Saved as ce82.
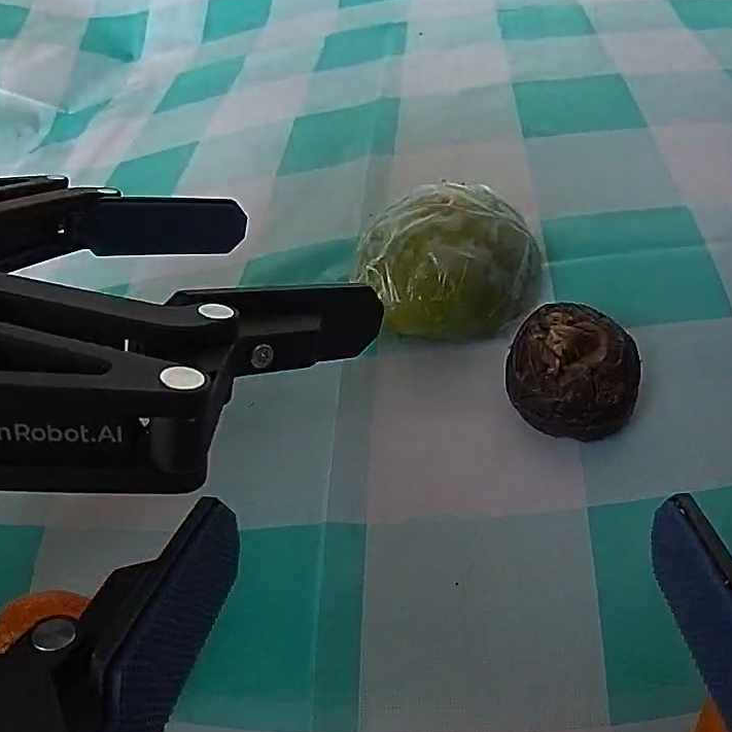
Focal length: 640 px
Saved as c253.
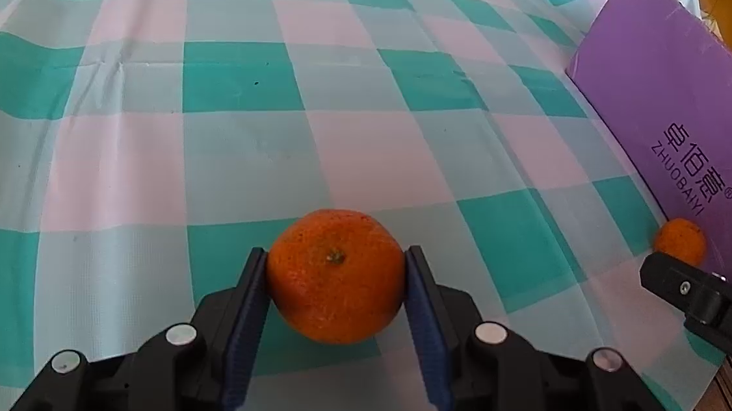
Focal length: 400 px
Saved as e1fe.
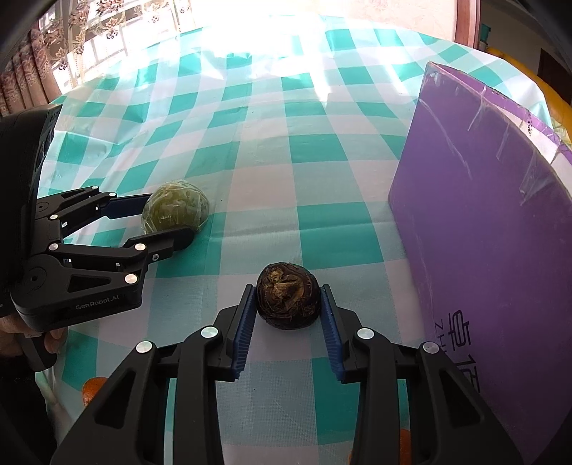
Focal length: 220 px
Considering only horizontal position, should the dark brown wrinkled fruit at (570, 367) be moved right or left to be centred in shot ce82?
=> Left.
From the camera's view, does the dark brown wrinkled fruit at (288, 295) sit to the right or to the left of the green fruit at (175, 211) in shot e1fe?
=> Right.
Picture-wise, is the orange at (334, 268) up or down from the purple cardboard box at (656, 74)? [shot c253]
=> Down.
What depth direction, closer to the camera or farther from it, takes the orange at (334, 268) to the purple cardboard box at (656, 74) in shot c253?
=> Farther.
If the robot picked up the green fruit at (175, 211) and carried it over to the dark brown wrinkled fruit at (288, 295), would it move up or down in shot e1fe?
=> Down.
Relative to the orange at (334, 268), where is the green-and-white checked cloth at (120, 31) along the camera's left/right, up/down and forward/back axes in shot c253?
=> 4.7 inches to the left, then 3.9 inches up, then 3.5 inches forward.
